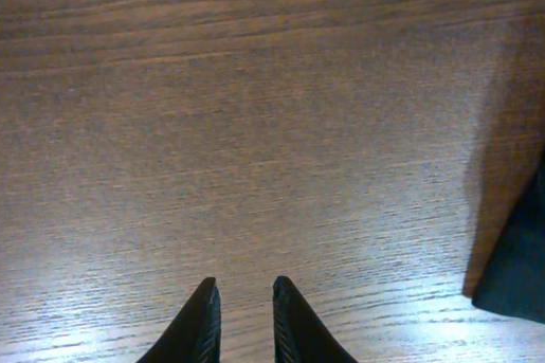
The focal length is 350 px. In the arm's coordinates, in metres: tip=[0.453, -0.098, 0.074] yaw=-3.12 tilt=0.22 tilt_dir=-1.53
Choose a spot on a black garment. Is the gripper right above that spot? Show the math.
Black garment: pixel (531, 288)
Where the gripper would land: (248, 202)
Error right in the picture ≈ 0.155 m
Error up in the picture ≈ -0.047 m
Picture right, in the arm's axes = (cos(yaw), sin(yaw)) = (cos(-3.12), sin(-3.12)) = (-1.000, -0.022)
Picture up, in the arm's axes = (-sin(yaw), cos(yaw)) = (0.022, -1.000)
Move = error right × picture right + error up × picture up = 0.155 × (-1.000, -0.022) + (-0.047) × (0.022, -1.000) = (-0.156, 0.044) m
Goal = tip + move = (0.453, -0.098) + (-0.156, 0.044) = (0.297, -0.054) m
Distance to move = √((-0.156)² + 0.044²) = 0.162 m
Lined up (within 0.02 m)? 0.162 ≥ 0.02, so no
